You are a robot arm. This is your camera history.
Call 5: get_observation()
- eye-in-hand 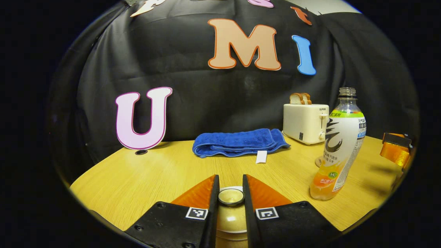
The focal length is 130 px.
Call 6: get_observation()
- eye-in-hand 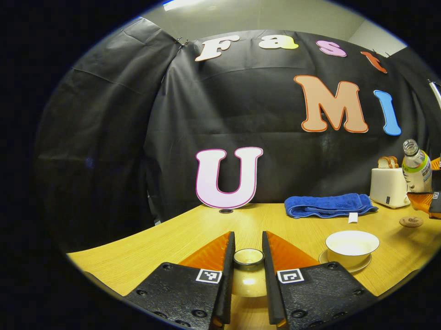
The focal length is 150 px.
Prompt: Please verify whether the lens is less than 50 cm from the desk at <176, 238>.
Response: yes

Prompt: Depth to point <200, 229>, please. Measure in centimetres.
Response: 34.6

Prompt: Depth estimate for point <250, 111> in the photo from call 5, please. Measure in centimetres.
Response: 54.3

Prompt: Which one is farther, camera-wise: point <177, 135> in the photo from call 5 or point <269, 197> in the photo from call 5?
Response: point <177, 135> in the photo from call 5

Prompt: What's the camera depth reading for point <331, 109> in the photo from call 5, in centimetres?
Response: 50.9

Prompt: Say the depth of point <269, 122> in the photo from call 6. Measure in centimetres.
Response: 57.6

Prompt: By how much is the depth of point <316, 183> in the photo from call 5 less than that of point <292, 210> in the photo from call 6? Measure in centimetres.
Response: 28.0

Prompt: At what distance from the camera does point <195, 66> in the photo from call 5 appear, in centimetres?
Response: 47.1

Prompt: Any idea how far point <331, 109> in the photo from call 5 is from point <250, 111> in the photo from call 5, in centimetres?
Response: 50.5

